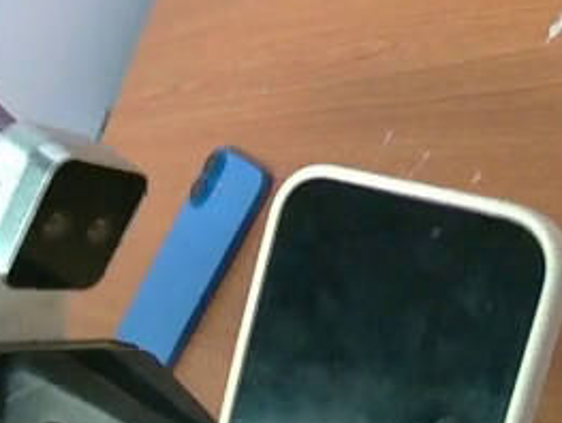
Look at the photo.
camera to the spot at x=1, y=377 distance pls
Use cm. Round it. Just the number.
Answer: 22
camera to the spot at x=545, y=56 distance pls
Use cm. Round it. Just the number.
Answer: 36
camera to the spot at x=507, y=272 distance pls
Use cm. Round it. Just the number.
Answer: 18
